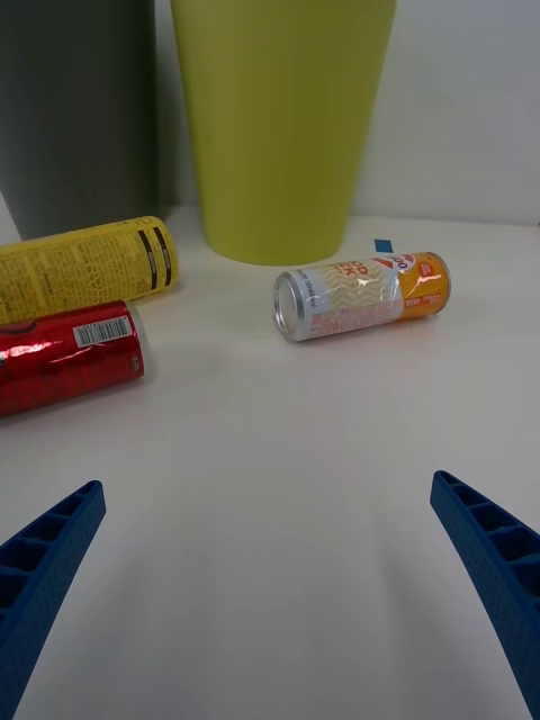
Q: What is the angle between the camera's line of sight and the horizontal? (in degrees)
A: Approximately 37°.
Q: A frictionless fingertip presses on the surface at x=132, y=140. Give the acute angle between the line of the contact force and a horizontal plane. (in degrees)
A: Approximately 11°.
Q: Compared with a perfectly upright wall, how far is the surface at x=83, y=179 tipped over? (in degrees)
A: Approximately 11°.
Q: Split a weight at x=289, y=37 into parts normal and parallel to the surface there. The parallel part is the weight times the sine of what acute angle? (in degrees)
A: Approximately 74°.
